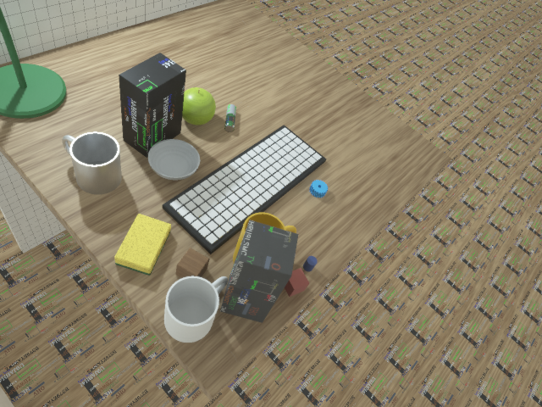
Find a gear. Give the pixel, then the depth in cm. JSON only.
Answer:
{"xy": [318, 188], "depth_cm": 87.3}

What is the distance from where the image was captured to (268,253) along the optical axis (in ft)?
1.844

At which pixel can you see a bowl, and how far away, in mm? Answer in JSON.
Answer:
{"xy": [174, 158], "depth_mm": 845}

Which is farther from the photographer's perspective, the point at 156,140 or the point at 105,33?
the point at 105,33

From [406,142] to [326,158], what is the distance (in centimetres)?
25.8

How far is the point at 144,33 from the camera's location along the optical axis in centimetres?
106.1

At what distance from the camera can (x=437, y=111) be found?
240.8 centimetres

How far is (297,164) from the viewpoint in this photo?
0.900 meters

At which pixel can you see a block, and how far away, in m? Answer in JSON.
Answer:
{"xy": [192, 264], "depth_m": 0.683}

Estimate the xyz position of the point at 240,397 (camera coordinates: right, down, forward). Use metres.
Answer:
(-0.095, 0.595, 1.281)

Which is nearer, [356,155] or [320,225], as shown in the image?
[320,225]

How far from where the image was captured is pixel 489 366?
1542 millimetres

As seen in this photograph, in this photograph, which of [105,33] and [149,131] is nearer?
[149,131]

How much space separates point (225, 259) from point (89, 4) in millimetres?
670

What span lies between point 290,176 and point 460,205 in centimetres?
142.4

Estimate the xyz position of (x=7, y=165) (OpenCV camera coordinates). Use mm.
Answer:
(-686, -98, 1083)

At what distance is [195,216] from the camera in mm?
766

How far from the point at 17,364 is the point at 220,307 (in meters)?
0.862

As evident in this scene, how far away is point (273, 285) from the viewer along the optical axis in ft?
1.909

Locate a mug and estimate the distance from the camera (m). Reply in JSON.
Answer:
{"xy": [95, 154], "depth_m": 0.782}

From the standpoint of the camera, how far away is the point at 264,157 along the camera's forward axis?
2.915 feet
